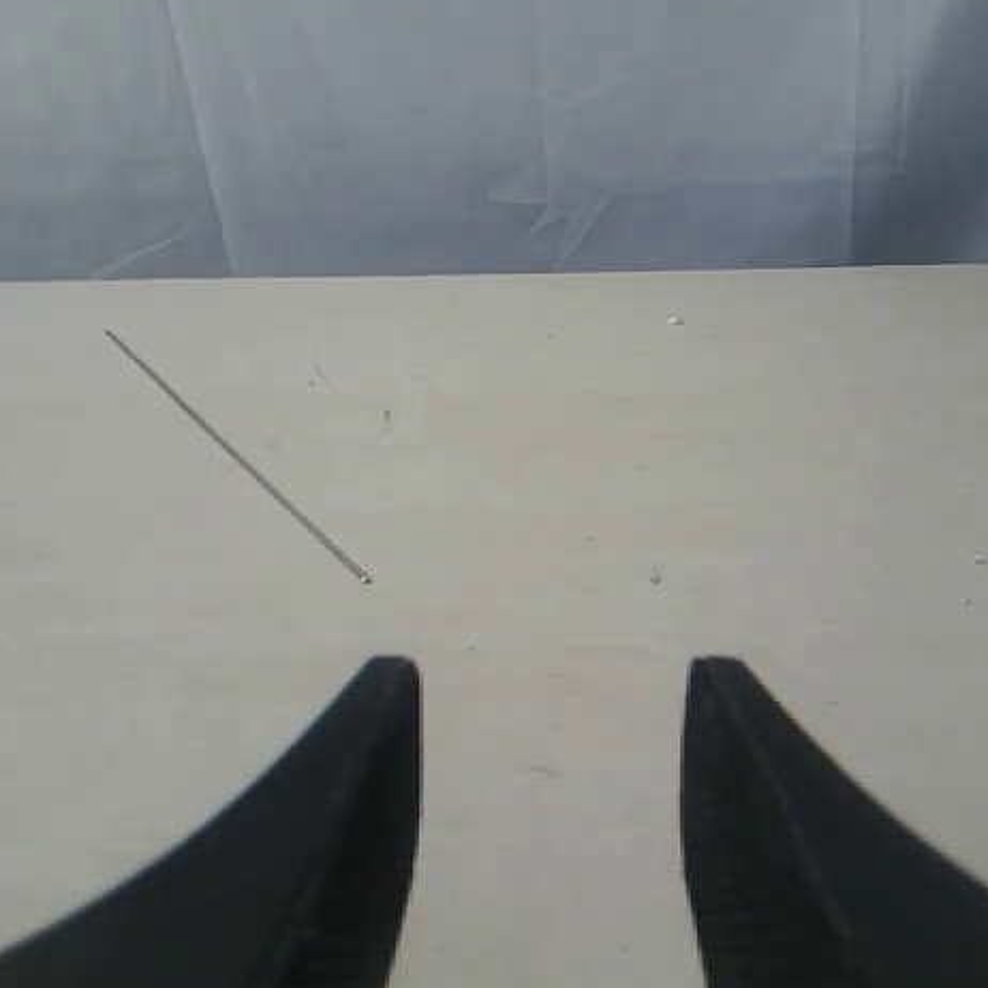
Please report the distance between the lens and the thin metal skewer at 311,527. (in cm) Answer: 45.1 cm
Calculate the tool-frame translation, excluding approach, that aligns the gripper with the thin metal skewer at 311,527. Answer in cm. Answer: 10.3 cm left; 11.5 cm down
